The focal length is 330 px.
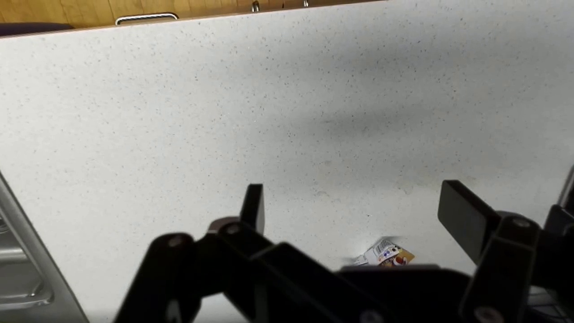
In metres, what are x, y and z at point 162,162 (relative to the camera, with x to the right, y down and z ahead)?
(-0.207, 0.007, 0.530)

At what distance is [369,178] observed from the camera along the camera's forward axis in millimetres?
548

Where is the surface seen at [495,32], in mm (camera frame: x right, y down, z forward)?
(275, -168, 439)

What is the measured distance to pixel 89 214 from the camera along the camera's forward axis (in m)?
0.58

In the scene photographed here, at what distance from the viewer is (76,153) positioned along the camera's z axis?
0.52m

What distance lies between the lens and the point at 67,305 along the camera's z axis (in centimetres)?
69.1

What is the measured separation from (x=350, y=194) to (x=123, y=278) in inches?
18.93

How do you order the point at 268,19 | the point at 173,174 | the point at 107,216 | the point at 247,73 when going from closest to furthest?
the point at 268,19 → the point at 247,73 → the point at 173,174 → the point at 107,216

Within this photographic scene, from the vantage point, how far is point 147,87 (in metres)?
0.47

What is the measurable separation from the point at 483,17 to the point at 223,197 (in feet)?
1.53

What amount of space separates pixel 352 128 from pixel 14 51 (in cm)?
48.5

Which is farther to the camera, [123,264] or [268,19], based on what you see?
[123,264]

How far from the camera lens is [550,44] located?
0.45 metres

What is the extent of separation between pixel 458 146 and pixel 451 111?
6.4 cm

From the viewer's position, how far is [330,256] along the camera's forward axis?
2.073ft

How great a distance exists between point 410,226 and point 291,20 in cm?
41.2

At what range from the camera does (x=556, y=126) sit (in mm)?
505

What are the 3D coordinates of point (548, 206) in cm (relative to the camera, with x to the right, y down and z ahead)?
(45.7, 8.6, 57.9)

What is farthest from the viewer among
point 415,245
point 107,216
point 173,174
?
point 415,245

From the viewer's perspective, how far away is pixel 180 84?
46.9 cm

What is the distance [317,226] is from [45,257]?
0.53 meters

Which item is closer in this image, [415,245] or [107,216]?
[107,216]
